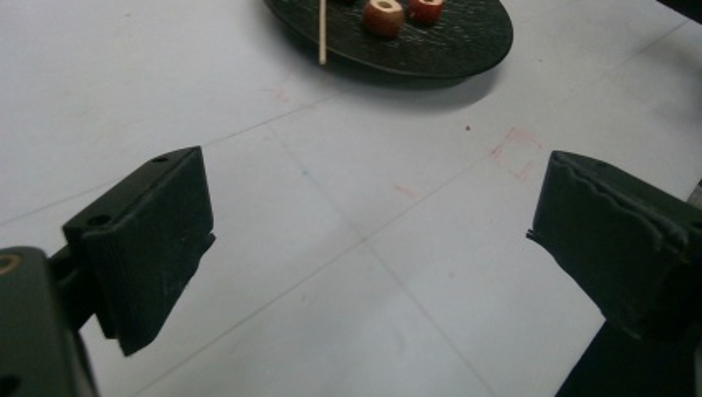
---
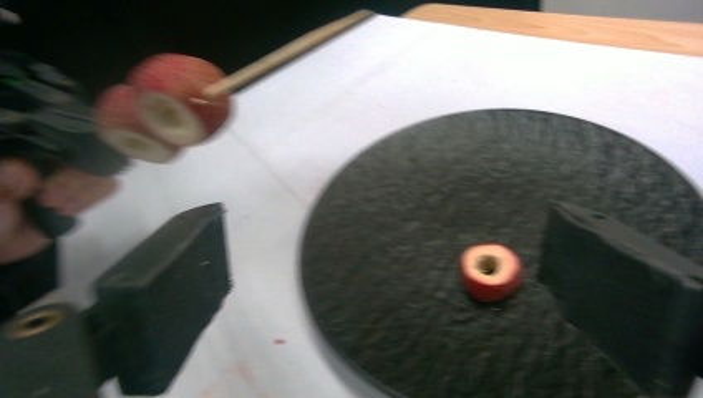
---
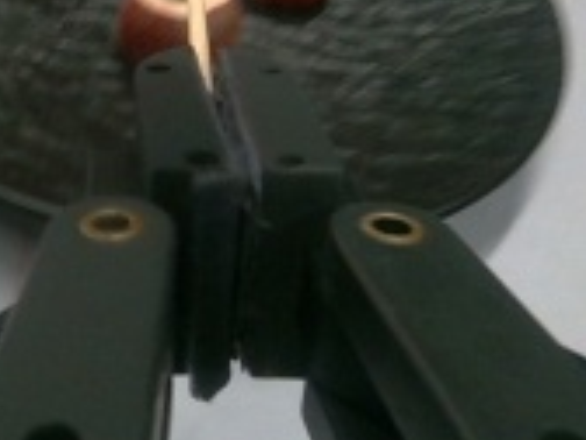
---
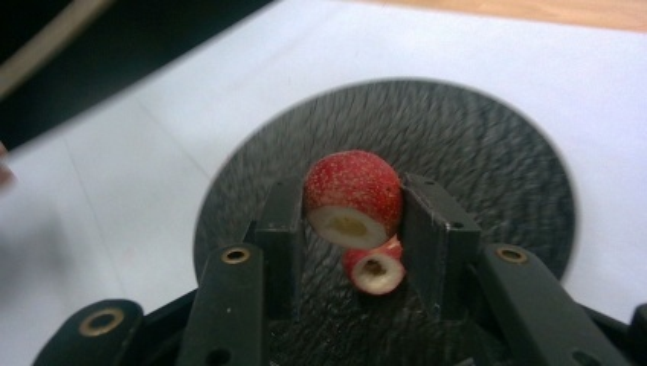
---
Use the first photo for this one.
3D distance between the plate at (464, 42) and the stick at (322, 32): 120 millimetres
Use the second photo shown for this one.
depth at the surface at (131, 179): 401 millimetres
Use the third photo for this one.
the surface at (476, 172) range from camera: 175 millimetres
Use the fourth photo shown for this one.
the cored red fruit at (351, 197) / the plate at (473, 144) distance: 140 millimetres
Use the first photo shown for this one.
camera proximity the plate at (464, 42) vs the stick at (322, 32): the stick
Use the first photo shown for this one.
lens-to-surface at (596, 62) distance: 341 millimetres
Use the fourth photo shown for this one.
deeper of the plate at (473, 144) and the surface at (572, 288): the plate at (473, 144)
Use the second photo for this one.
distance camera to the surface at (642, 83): 275 millimetres
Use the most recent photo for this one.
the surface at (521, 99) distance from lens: 237 millimetres
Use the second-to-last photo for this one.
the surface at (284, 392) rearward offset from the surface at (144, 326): 90 millimetres
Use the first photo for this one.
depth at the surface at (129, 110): 197 millimetres
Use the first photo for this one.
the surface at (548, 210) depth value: 85 millimetres
